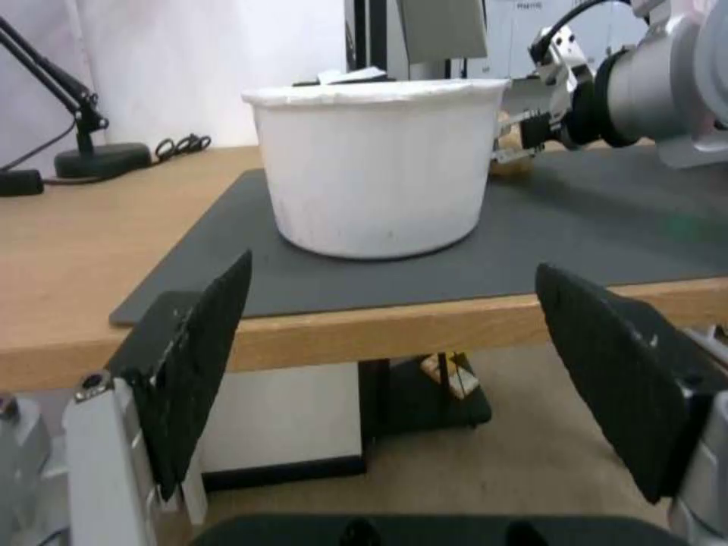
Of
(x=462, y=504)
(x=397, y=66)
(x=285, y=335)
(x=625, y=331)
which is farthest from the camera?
(x=397, y=66)

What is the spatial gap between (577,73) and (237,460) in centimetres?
107.6

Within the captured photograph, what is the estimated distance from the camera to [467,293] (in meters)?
0.25

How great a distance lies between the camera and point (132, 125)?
799 millimetres

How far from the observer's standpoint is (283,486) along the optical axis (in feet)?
3.59

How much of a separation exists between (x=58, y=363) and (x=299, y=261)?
0.16m

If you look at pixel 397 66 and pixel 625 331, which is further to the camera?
pixel 397 66

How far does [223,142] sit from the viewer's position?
0.82 metres

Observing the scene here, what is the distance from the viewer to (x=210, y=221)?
1.273 ft

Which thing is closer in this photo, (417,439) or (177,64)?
(177,64)

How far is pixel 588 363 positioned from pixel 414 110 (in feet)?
0.56

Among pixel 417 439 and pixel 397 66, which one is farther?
pixel 397 66

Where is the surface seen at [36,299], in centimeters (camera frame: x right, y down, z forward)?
(-24.3, 1.6, 27.0)

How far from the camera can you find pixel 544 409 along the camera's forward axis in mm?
1309

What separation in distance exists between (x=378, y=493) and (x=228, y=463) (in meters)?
0.45

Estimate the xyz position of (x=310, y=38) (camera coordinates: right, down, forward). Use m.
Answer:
(-0.113, -0.375, 0.786)

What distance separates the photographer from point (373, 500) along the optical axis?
105.3 centimetres

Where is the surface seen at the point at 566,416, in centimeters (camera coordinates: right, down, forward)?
(70.8, 38.0, 127.6)

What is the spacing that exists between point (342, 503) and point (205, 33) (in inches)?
37.59

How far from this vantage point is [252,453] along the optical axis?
107.2 cm

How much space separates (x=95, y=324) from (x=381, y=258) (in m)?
0.20

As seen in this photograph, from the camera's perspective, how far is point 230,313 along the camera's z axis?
0.12 metres

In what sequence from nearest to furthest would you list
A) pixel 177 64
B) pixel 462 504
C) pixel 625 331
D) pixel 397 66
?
pixel 625 331 < pixel 177 64 < pixel 462 504 < pixel 397 66
